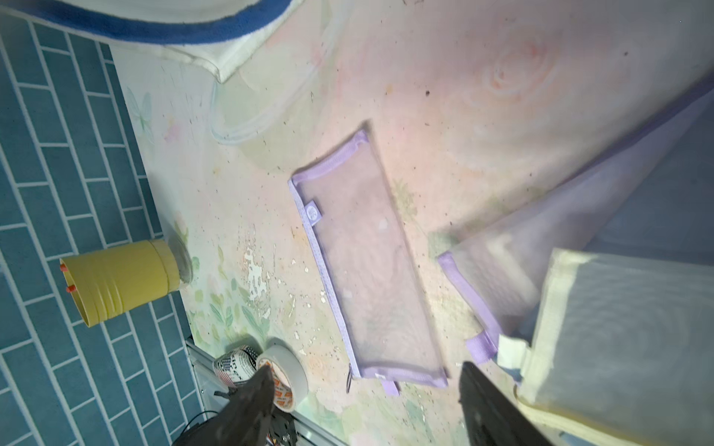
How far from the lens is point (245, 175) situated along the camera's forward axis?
0.338m

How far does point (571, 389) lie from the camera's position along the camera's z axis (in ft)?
0.483

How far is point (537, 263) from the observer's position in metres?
0.174

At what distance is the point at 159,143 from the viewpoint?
1.507ft

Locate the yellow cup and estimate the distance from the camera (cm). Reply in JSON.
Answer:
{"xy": [119, 281], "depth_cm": 42.1}

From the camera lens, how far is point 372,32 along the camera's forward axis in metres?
0.201

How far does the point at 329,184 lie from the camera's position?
26.0cm

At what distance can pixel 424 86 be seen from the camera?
189 millimetres

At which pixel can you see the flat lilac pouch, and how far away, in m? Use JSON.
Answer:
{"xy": [371, 271], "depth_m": 0.257}

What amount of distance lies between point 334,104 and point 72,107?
589 millimetres

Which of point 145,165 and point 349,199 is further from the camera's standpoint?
point 145,165

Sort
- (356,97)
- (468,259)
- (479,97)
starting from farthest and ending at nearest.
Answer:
(356,97), (468,259), (479,97)

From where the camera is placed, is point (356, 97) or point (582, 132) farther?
point (356, 97)

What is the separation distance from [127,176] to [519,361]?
0.746 m

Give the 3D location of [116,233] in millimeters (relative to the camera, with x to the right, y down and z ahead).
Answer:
(-520, 5, 536)

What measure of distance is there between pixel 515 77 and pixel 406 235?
129 mm

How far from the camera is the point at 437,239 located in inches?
8.32

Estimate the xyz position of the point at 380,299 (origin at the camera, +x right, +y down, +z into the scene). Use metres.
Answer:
(0.022, 0.066, 0.259)

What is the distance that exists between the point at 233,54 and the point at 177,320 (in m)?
0.621
